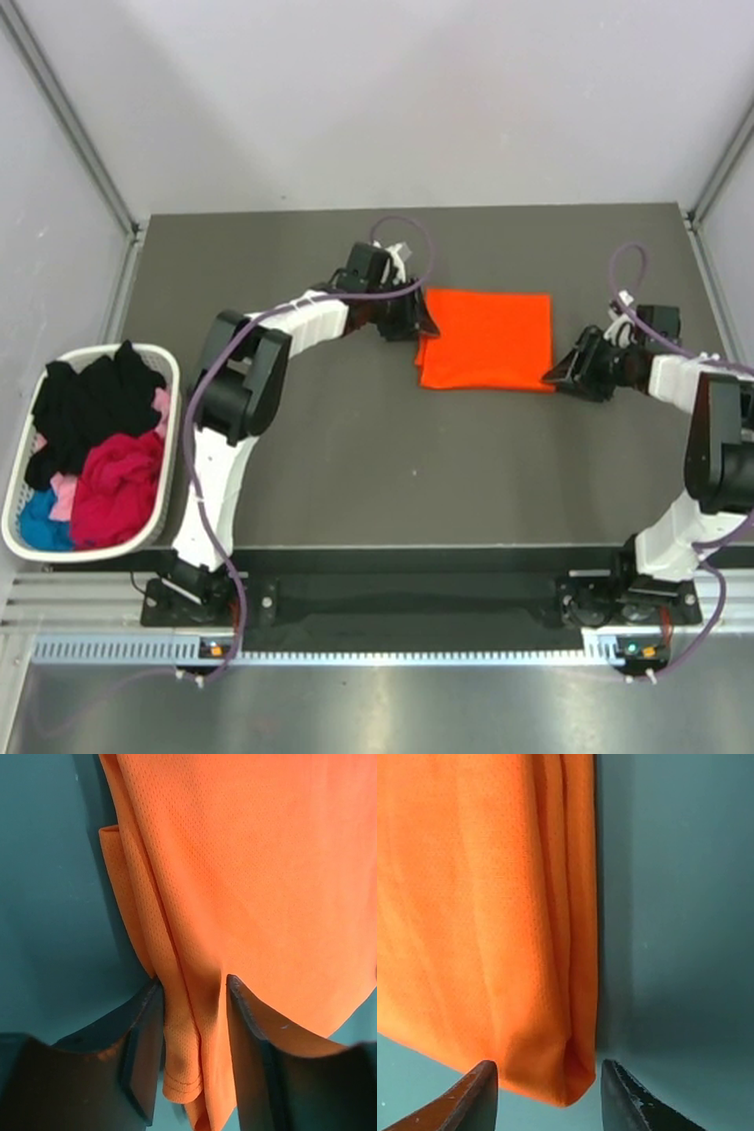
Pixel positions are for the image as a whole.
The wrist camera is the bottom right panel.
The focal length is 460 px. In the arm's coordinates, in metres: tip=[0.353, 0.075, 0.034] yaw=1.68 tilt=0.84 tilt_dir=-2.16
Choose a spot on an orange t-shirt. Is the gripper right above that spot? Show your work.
Orange t-shirt: at (420, 888)
Going straight down, the gripper lands at: (548, 1070)
Offset right in the image ≈ -0.051 m
Offset up in the image ≈ 0.054 m
Image right, in the arm's axes = (cos(yaw), sin(yaw)) = (cos(1.68), sin(1.68)) = (-0.109, 0.994)
Image up, in the arm's axes = (-sin(yaw), cos(yaw)) = (-0.994, -0.109)
Move = offset right * image right + offset up * image up = -0.051 * (-0.109, 0.994) + 0.054 * (-0.994, -0.109) = (-0.048, -0.057) m
New position = tip + move = (0.353, 0.075) + (-0.048, -0.057) = (0.305, 0.018) m
Distance to move = sqrt((-0.048)^2 + (-0.057)^2) = 0.075 m
Lined up (within 0.02 m)? 0.075 >= 0.02, so no
